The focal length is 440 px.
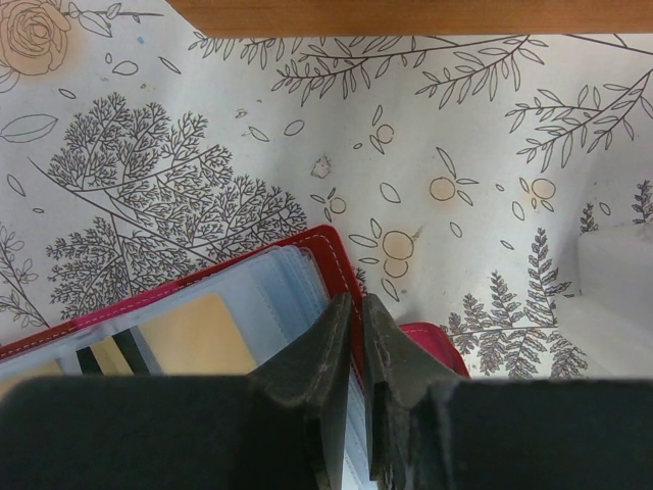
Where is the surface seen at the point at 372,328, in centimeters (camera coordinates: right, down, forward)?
(1.2, 2.1, 11.1)

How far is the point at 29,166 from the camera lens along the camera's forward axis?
6.28 inches

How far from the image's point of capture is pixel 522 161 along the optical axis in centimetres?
14.2

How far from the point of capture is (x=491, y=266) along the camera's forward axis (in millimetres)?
148

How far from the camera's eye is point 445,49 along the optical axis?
14.0 cm

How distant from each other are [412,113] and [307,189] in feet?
0.141

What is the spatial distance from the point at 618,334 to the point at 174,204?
0.464 feet

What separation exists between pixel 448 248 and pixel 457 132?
3.9 centimetres

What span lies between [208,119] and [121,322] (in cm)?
7.6

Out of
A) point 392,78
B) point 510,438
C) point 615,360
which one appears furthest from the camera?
point 392,78

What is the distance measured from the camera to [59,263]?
163 millimetres

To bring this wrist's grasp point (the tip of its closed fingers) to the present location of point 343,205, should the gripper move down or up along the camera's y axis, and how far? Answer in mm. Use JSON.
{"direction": "up", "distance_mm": 33}

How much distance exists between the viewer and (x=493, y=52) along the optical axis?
5.47 inches

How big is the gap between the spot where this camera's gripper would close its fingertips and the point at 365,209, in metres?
0.032

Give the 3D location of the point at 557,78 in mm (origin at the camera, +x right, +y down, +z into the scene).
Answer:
(75, -54, 138)

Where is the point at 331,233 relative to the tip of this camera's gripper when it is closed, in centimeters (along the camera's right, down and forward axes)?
(-0.8, -2.4, 0.3)

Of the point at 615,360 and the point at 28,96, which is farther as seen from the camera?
the point at 28,96

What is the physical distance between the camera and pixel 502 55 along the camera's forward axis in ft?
0.456

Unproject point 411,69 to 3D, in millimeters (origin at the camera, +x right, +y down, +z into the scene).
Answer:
(28, -57, 142)

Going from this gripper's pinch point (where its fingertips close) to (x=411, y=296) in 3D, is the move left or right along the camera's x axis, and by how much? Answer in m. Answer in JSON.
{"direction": "right", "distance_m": 0.020}

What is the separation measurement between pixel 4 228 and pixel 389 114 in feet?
0.462

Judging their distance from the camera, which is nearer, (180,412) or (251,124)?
(180,412)

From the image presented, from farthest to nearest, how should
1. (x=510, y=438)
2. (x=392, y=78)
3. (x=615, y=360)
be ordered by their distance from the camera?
(x=392, y=78), (x=615, y=360), (x=510, y=438)

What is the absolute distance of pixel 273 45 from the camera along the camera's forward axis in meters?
0.146

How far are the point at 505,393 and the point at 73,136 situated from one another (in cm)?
16.7

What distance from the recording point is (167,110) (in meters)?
0.152

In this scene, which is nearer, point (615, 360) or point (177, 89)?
point (615, 360)
